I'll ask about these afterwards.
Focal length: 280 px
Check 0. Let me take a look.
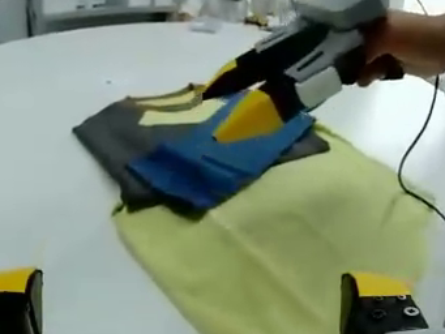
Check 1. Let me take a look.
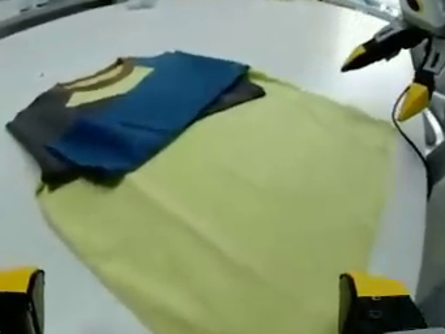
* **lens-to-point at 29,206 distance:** 193 millimetres
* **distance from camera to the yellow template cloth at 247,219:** 211 millimetres
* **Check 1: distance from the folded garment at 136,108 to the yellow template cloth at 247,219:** 192 millimetres
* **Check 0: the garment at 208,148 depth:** 322 millimetres
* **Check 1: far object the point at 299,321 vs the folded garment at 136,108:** the folded garment at 136,108
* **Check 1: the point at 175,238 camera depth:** 193 millimetres
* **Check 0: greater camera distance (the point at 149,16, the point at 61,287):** the point at 149,16
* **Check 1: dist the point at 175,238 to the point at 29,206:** 131 millimetres
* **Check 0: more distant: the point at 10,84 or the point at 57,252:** the point at 10,84
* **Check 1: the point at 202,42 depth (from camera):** 545 millimetres
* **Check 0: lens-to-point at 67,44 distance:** 648 millimetres
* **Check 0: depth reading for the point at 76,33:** 769 millimetres
